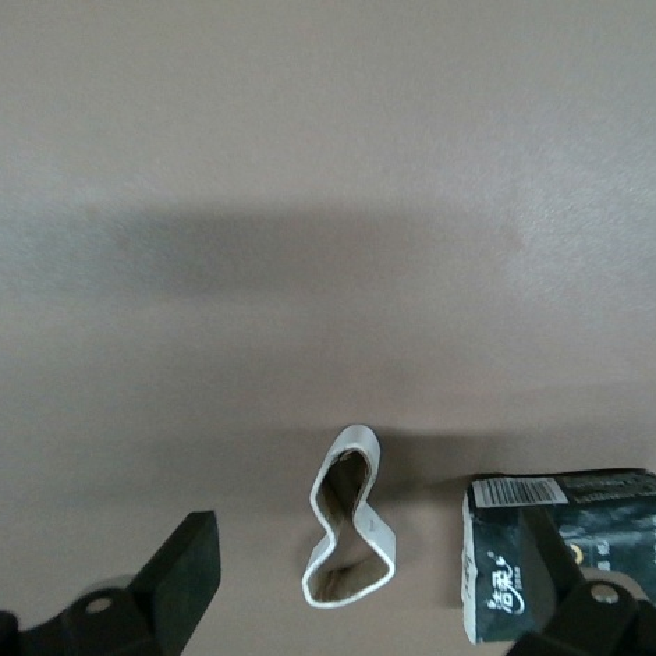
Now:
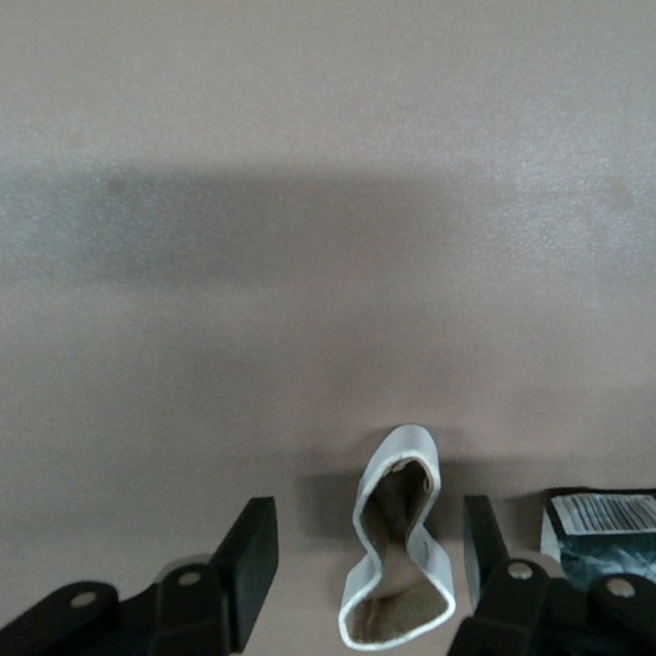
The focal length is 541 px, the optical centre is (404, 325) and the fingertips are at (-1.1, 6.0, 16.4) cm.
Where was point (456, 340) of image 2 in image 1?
[393, 354]
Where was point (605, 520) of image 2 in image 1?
[510, 496]
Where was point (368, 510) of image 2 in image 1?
[323, 492]
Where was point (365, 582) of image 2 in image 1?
[322, 552]
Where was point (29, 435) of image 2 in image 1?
[68, 421]
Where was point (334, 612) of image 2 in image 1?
[301, 574]
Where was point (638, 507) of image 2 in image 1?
[539, 486]
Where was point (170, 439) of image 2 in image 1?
[177, 425]
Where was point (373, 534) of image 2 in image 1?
[328, 510]
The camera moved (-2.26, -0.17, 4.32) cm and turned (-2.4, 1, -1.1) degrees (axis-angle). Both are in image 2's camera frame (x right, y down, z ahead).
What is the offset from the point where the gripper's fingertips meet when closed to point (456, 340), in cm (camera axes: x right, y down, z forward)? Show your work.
Same point in image 1: (393, 354)
Lens distortion: small
With the camera's turn undone = (393, 354) rotated by (2.4, -1, 1.1) degrees = (383, 331)
Parallax in x = 383 - 456 = -73 px
Pixels from centre = 383 - 404 = -21 px
Depth = (focal length · move right - pixels from centre · move ahead) / parallax = (541 · (-2.26) - (-21) · 4.32) / (-73) = (-1222.66 - (-90.72)) / (-73) = -1131.94 / (-73) = 15.5 cm
Right of the camera = (x - centre x) · depth / focal length = (456 - 404) · 15.5 / 541 = 1.5 cm
Down from the camera = (y - centre y) · depth / focal length = (340 - 325) · 15.5 / 541 = 0.4 cm
Offset = (right, down, depth) - fingertips = (1.5, 0.4, 15.5) - (-1.1, 6.0, 16.4) = (2.6, -5.6, -0.9) cm
Between the fingers? no
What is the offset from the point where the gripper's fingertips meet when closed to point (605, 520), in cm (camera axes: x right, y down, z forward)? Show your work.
Same point in image 1: (510, 496)
Lens distortion: small
With the camera's turn undone = (510, 496) rotated by (2.4, -1, 1.1) degrees = (496, 473)
Parallax in x = 496 - 605 = -109 px
Pixels from centre = 496 - 404 = 92 px
Depth = (focal length · move right - pixels from centre · move ahead) / parallax = (541 · (-2.26) - 92 · 4.32) / (-109) = (-1222.66 - 397.44) / (-109) = -1620.1 / (-109) = 14.9 cm
Right of the camera = (x - centre x) · depth / focal length = (605 - 404) · 14.9 / 541 = 5.5 cm
Down from the camera = (y - centre y) · depth / focal length = (520 - 325) · 14.9 / 541 = 5.4 cm
Offset = (right, down, depth) - fingertips = (5.5, 5.4, 14.9) - (-1.1, 6.0, 16.4) = (6.6, -0.6, -1.5) cm
Between the fingers? no
